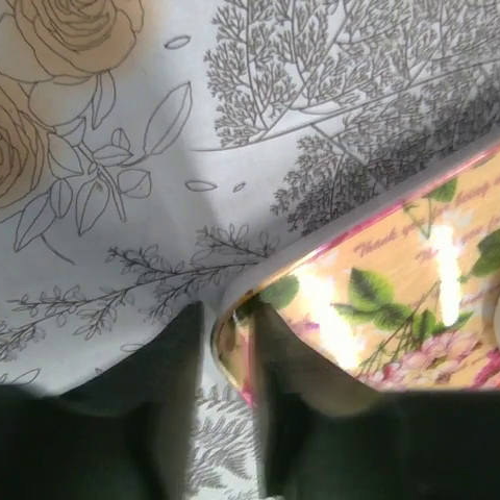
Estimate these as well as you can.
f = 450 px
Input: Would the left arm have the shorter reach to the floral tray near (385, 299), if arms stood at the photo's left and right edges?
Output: No.
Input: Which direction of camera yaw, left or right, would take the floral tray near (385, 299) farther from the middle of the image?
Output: Left.
